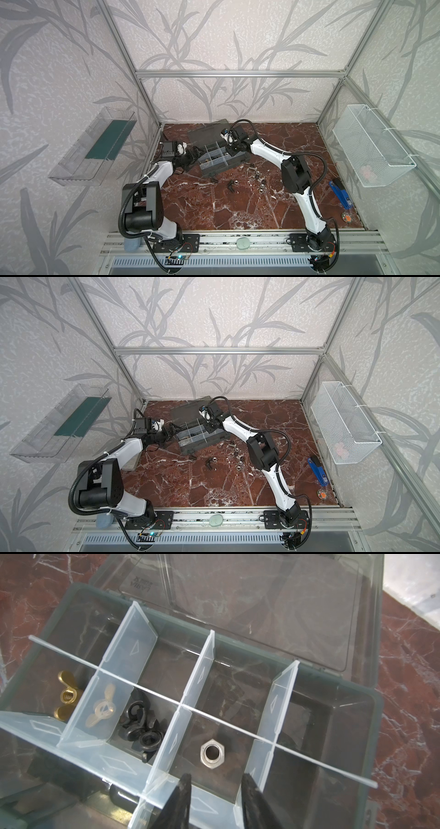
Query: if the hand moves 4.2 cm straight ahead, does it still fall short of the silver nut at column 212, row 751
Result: Yes.
